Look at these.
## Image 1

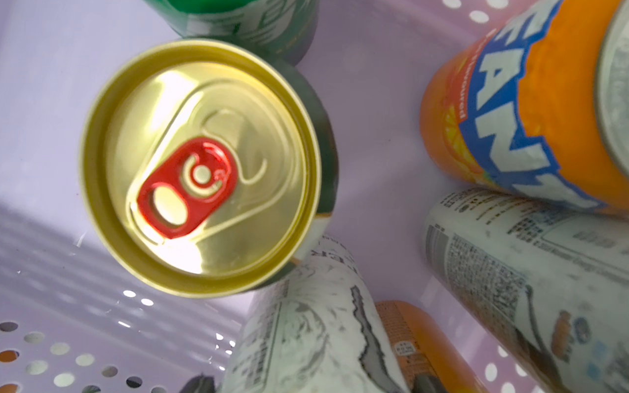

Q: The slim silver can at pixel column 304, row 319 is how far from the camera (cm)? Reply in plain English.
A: Close to 8.8 cm.
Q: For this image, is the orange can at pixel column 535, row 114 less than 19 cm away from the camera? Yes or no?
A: yes
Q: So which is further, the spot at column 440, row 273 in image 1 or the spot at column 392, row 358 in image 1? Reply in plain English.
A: That would be the spot at column 440, row 273 in image 1.
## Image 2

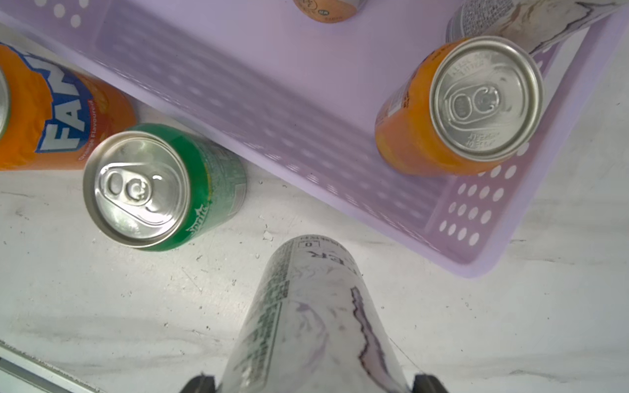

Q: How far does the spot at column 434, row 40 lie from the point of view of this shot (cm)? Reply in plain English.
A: I'd estimate 27.0 cm.
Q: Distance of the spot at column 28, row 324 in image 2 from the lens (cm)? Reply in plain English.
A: Estimated at 28.6 cm.
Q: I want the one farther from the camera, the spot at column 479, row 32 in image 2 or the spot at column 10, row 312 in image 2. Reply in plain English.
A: the spot at column 10, row 312 in image 2
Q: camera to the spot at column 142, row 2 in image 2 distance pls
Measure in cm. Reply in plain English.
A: Its depth is about 27.0 cm.
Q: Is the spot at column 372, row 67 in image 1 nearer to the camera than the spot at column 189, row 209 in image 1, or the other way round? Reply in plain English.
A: The spot at column 189, row 209 in image 1 is closest.
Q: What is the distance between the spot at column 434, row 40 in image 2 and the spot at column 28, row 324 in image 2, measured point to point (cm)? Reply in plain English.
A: It comes to 41.1 cm.
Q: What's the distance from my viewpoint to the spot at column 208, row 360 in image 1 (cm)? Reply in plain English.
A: It's about 20.2 cm away.
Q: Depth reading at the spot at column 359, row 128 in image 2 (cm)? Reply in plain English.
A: Around 27.4 cm.
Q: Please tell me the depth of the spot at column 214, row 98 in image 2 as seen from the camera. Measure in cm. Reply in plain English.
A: It's roughly 27.4 cm from the lens.
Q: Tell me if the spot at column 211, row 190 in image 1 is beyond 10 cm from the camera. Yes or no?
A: no
